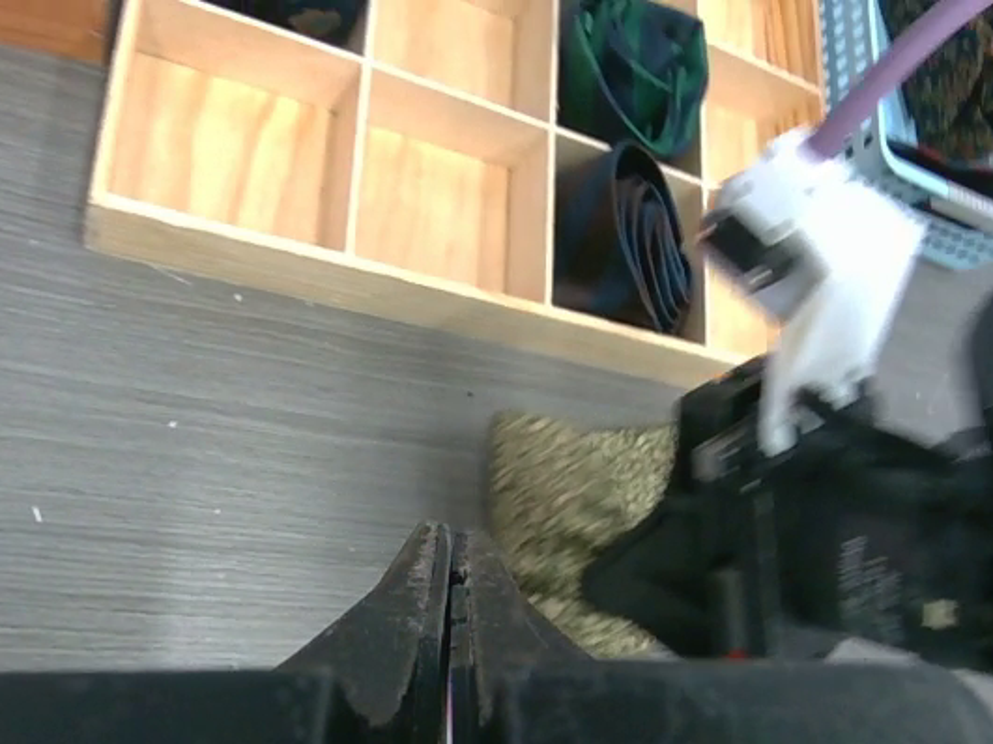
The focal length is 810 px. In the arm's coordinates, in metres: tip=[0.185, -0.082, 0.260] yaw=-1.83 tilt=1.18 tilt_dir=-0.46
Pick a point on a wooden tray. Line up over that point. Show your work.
Wooden tray: pixel (318, 172)
Where the gripper would land: (214, 622)
Offset right in the picture: about 0.032 m
Offset up in the picture: about 0.234 m
Picture right, in the arm's axes = (cos(yaw), sin(yaw)) = (cos(-1.83), sin(-1.83)) = (-0.256, -0.967)
Picture up, in the arm's axes = (-sin(yaw), cos(yaw)) = (0.967, -0.256)
Move = offset right * picture right + offset up * picture up = 0.032 * (-0.256, -0.967) + 0.234 * (0.967, -0.256) = (0.218, -0.091) m
Goal = tip + move = (0.185, -0.082) + (0.218, -0.091) = (0.403, -0.173) m
Length of the move = sqrt(0.218^2 + (-0.091)^2) = 0.236 m
Lined up before the move (within 0.02 m)? 0.236 >= 0.02, so no
